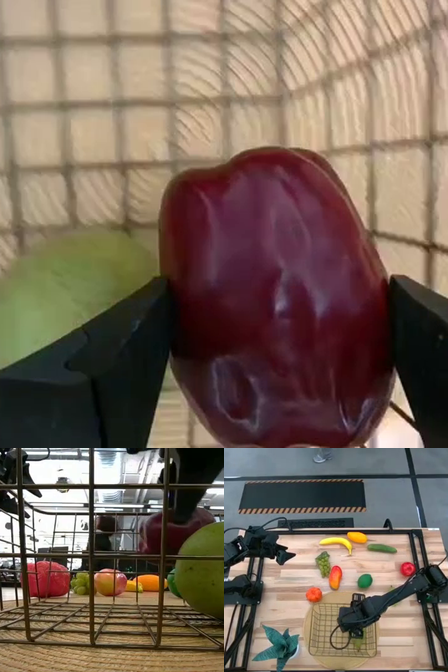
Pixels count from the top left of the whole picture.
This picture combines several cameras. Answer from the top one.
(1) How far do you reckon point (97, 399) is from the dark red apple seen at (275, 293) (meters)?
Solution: 0.044 m
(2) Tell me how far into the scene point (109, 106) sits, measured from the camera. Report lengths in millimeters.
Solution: 190 mm
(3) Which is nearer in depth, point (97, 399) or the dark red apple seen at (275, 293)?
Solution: point (97, 399)
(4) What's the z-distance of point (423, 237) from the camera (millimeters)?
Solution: 206 mm
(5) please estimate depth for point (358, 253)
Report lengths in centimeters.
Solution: 9.5 cm
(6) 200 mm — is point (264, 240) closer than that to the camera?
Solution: yes
